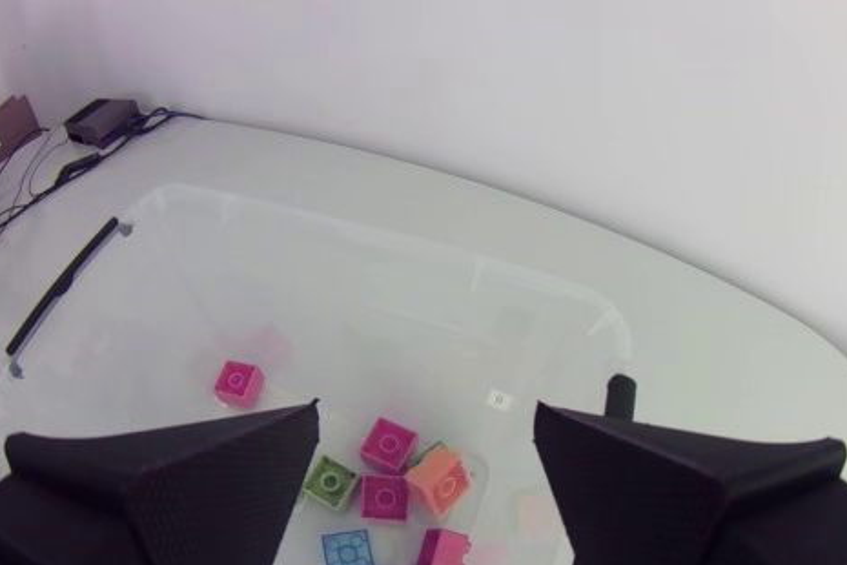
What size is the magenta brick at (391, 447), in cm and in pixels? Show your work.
True size ≈ 3.1 cm
Opposite edges: (367, 436), (407, 454)
Size in the image = √((407 - 367)² + (454 - 436)²) = 44 px
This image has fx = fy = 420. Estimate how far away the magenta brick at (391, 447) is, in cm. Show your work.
Depth = focal length · true size / size in the image = 420 · 3.1 / 44 = 29.6 cm
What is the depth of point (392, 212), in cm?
46.7
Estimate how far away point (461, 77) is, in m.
0.42
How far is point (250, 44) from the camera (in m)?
0.49
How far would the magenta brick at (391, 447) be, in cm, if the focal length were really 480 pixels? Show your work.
Depth = focal length · true size / size in the image = 480 · 3.1 / 44 = 33.8 cm
